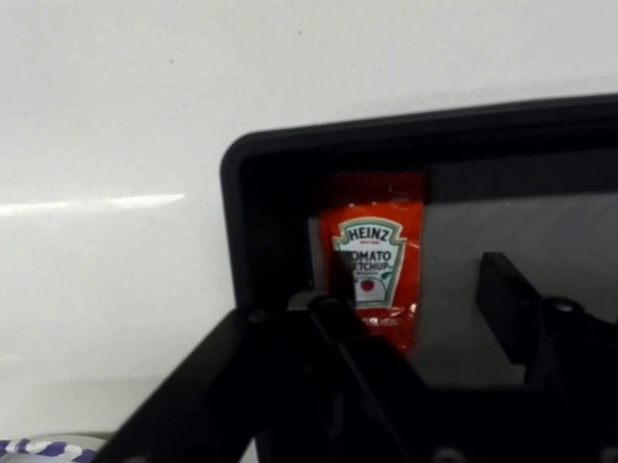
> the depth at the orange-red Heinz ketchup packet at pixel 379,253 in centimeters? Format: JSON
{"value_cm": 17.4}
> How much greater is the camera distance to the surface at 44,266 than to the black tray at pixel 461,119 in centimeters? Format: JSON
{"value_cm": 7.4}
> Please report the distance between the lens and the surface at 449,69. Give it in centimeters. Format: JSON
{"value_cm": 16.5}
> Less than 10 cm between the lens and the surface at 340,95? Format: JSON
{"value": false}
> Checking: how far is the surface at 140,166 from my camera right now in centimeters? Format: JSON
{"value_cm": 18.4}
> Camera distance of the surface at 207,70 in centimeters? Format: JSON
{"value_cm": 17.4}
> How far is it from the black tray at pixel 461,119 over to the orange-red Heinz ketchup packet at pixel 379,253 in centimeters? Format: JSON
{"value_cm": 6.5}
